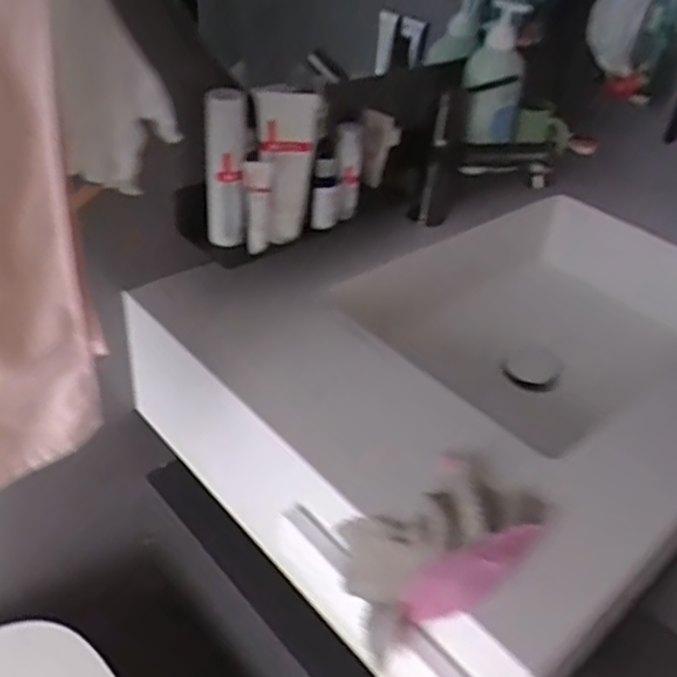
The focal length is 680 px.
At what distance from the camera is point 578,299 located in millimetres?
1041

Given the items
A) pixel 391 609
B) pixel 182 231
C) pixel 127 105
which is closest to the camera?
pixel 127 105

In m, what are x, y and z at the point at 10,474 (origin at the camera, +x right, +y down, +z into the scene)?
(-0.234, 0.096, 0.486)

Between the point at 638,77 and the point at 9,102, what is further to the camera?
the point at 638,77

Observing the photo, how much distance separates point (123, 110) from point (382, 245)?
2.024 ft

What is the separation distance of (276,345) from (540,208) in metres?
0.506

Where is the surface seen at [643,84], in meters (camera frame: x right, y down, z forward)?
(0.416, -0.347, 0.932)

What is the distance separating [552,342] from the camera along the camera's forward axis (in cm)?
117.6

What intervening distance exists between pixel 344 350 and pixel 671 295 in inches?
21.01

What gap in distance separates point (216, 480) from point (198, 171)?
0.338 m

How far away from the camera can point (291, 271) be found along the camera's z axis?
0.835 m

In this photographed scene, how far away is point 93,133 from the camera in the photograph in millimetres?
436

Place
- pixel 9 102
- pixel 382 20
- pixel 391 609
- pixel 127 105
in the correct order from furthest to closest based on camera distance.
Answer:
pixel 382 20
pixel 391 609
pixel 127 105
pixel 9 102

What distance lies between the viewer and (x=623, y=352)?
1.058m

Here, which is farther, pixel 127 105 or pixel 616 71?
pixel 616 71

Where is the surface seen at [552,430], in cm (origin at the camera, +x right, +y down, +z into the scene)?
(32.1, 13.8, 102.5)

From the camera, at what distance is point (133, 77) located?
0.426 metres

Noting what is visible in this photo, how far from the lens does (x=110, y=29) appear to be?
416 mm

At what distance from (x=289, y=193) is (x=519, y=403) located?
0.443 metres

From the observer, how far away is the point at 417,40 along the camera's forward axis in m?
1.334

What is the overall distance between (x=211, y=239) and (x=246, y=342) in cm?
11.9

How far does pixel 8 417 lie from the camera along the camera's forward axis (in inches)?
18.39

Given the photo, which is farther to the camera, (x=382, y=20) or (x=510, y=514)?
(x=382, y=20)
